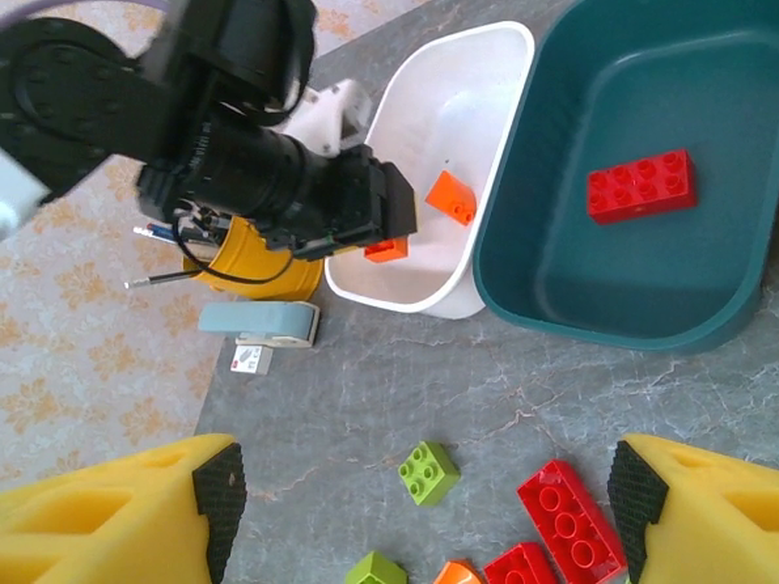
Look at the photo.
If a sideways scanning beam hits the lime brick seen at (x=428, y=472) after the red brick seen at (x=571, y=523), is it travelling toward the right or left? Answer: Left.
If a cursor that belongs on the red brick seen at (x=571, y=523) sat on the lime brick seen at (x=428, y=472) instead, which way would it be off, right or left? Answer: Left.
